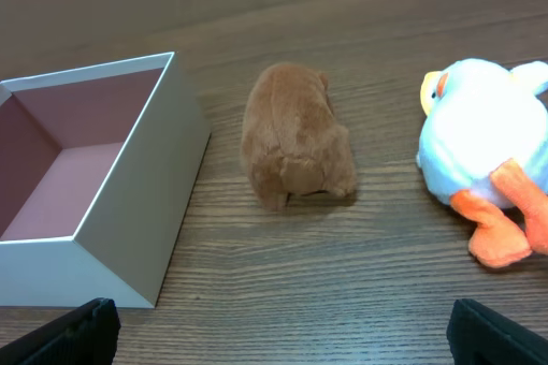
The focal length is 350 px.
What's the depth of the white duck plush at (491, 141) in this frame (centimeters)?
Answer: 20.7 cm.
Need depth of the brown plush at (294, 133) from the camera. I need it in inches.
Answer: 9.1 in.
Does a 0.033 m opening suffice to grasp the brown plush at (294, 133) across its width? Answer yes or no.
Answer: No.
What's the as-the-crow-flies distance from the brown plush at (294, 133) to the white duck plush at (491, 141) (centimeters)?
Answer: 11.9 cm.
